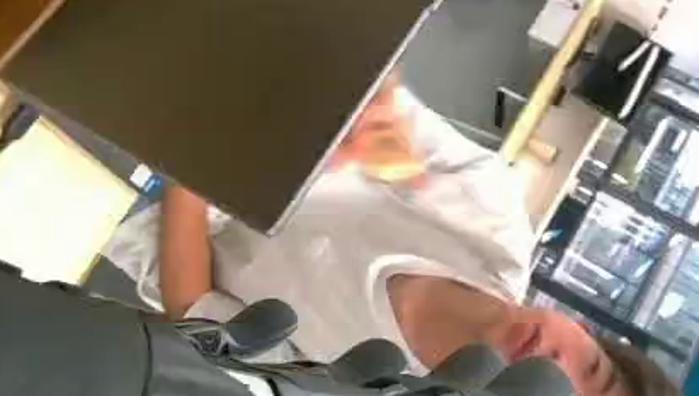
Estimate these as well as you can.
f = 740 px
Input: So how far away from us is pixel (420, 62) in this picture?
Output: Pixel (420, 62) sits about 3.024 m away.
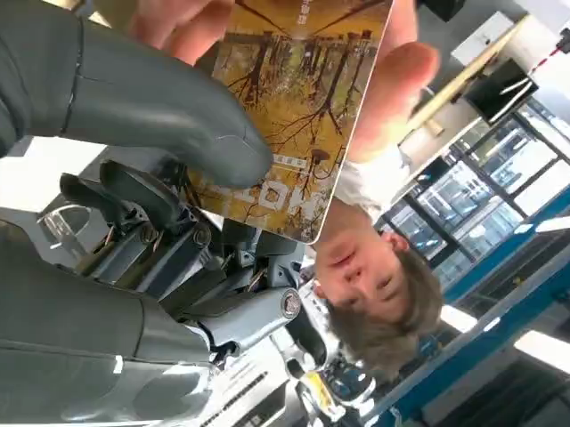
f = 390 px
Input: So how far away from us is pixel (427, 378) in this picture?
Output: Pixel (427, 378) sits about 3.306 m away.
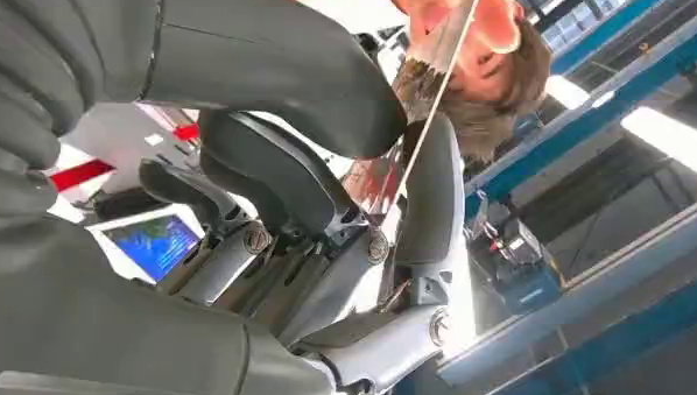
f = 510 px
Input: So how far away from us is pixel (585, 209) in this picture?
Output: Pixel (585, 209) sits about 3.227 m away.
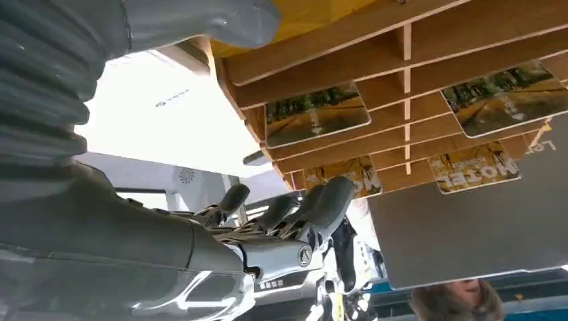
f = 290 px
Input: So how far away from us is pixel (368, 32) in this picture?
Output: Pixel (368, 32) sits about 0.146 m away.
